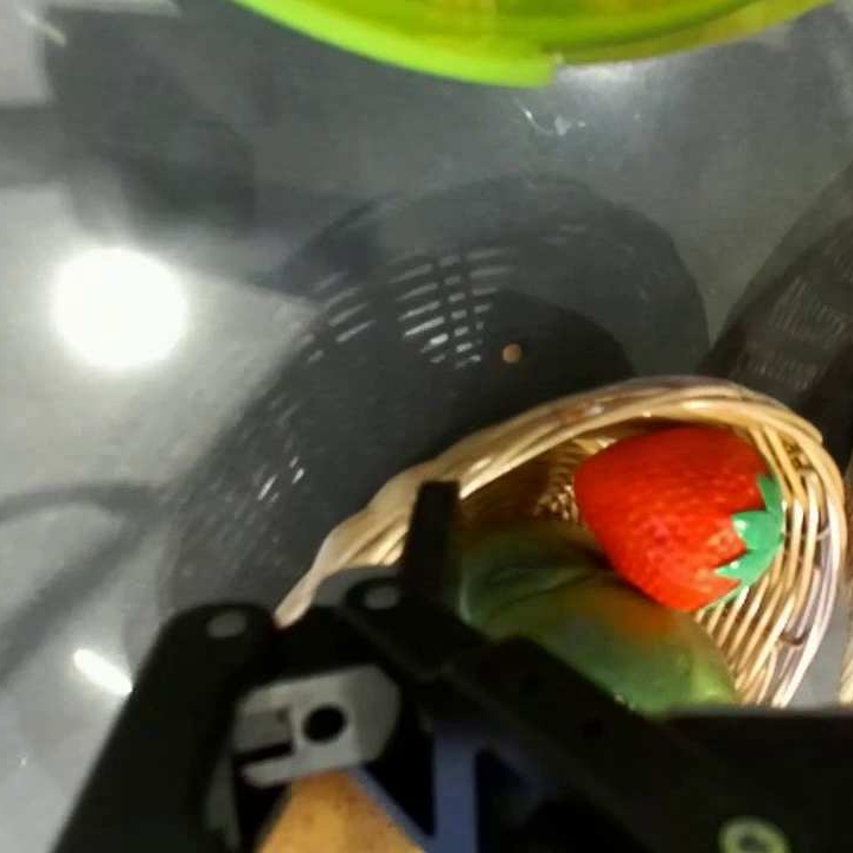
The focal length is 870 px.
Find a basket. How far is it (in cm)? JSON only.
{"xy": [514, 460], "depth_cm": 18.0}
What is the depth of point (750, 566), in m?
0.20
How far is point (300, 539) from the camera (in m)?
0.23
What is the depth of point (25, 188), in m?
0.17
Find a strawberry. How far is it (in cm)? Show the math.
Pixel: (677, 493)
Edge pixels: (636, 436), (741, 591)
Size in the image = sqrt((741 - 636)**2 + (591 - 436)**2) = 187 px
Physical size ~ 4.4 cm
Distance = focal length * physical size / size in the image = 870 * 4.4 / 187 = 20.5 cm
